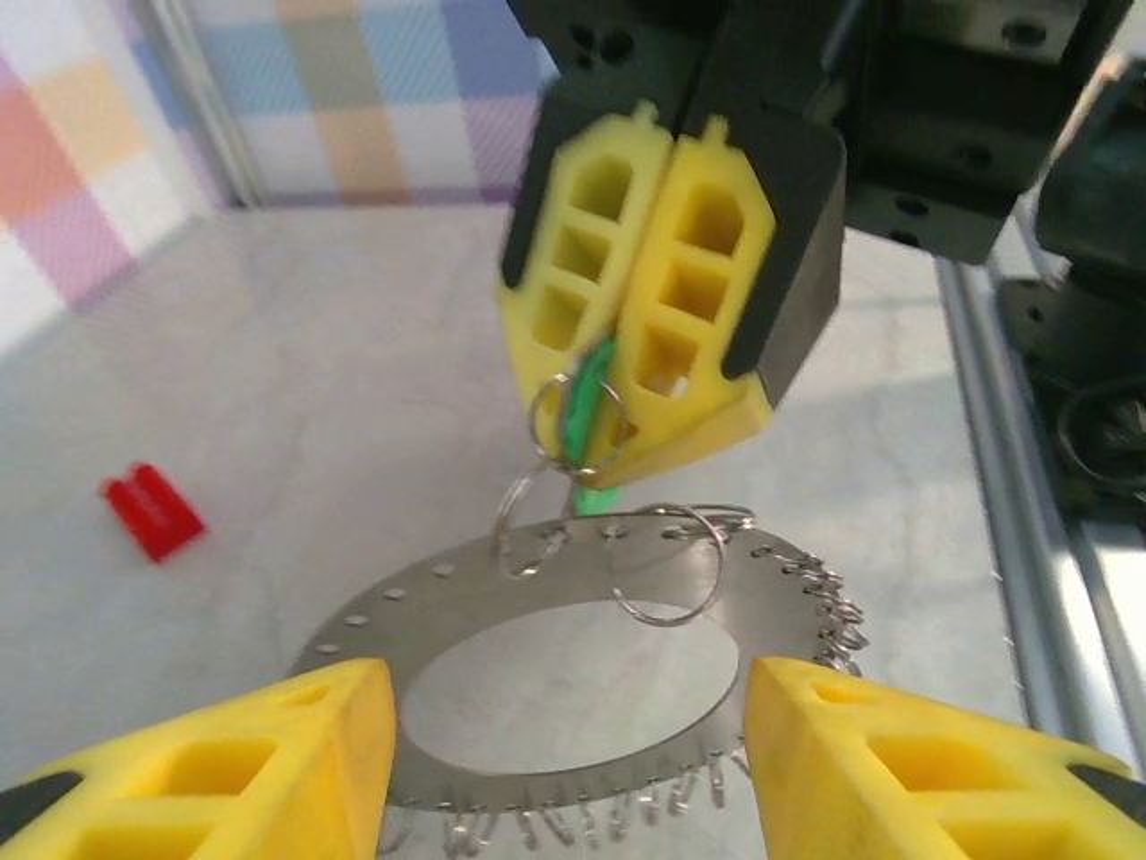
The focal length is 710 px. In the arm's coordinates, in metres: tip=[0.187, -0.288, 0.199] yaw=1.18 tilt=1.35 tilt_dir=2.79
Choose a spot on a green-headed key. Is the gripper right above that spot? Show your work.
Green-headed key: pixel (582, 421)
Spot straight below the gripper: below the picture
Error right in the picture: about 0.004 m
Error up in the picture: about 0.049 m
Picture right, in the arm's axes = (cos(yaw), sin(yaw)) = (cos(1.18), sin(1.18)) = (0.381, 0.925)
Picture up, in the arm's axes = (-sin(yaw), cos(yaw)) = (-0.925, 0.381)
Move = error right * picture right + error up * picture up = 0.004 * (0.381, 0.925) + 0.049 * (-0.925, 0.381) = (-0.044, 0.022) m
Goal = tip + move = (0.187, -0.288) + (-0.044, 0.022) = (0.143, -0.266) m
Length of the move = sqrt((-0.044)^2 + 0.022^2) = 0.049 m
Lined up (within 0.02 m)? 0.049 >= 0.02, so no
